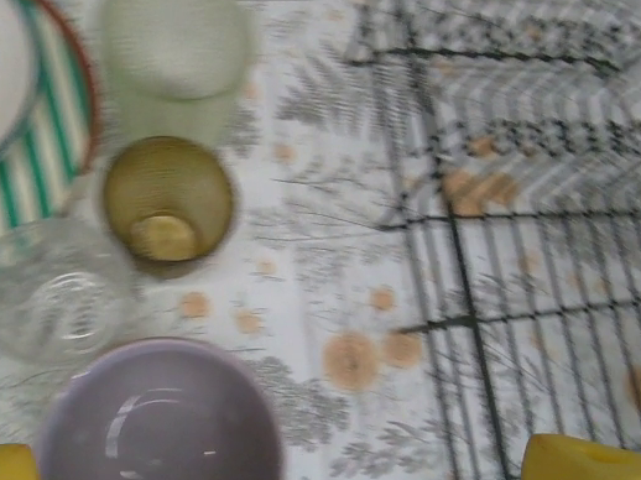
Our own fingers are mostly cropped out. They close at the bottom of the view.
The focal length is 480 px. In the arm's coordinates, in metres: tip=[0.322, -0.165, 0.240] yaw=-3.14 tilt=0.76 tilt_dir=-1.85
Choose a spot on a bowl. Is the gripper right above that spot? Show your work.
Bowl: pixel (160, 452)
Going straight down, the gripper lands at: (189, 436)
Error right in the image ≈ -0.015 m
Error up in the image ≈ -0.008 m
Image right, in the arm's axes = (cos(yaw), sin(yaw)) = (cos(-3.14), sin(-3.14)) = (-1.000, -0.002)
Image up, in the arm's axes = (-sin(yaw), cos(yaw)) = (0.002, -1.000)
Move = error right · image right + error up · image up = -0.015 · (-1.000, -0.002) + (-0.008) · (0.002, -1.000) = (0.015, 0.008) m
Target = tip + move = (0.322, -0.165) + (0.015, 0.008) = (0.337, -0.157) m
Length of the move = √(0.015² + 0.008²) = 0.017 m
Lined up (within 0.02 m)? 0.017 < 0.02, so yes
